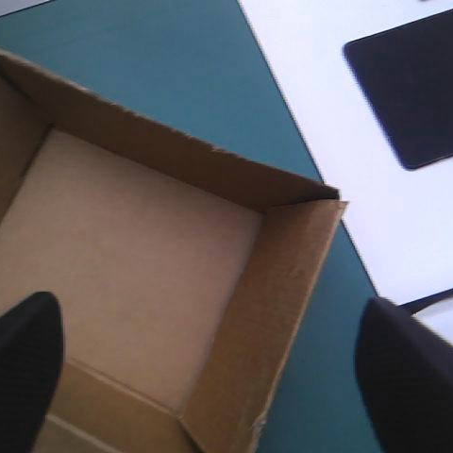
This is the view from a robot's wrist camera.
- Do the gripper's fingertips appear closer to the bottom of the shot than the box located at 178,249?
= Yep.
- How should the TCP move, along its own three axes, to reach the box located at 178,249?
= Left: 2.5 cm, then down: 10.6 cm, then forward: 26.0 cm.
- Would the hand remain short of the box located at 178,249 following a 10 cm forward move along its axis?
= Yep.
